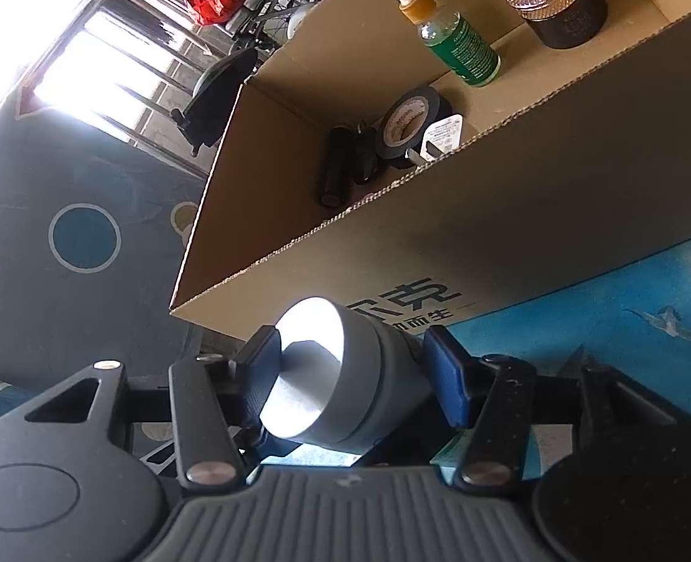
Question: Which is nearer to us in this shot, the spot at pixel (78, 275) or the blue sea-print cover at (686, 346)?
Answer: The blue sea-print cover at (686, 346).

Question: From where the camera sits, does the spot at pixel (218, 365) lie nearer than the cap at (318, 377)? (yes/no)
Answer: Yes.

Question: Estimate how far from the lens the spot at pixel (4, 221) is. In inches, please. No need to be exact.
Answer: Approx. 42 in.

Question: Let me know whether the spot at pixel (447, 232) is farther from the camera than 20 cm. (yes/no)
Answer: No.

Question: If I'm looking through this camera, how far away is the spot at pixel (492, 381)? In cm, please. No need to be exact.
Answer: Approx. 10 cm.

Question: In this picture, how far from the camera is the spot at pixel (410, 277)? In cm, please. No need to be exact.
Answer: Approx. 20 cm.

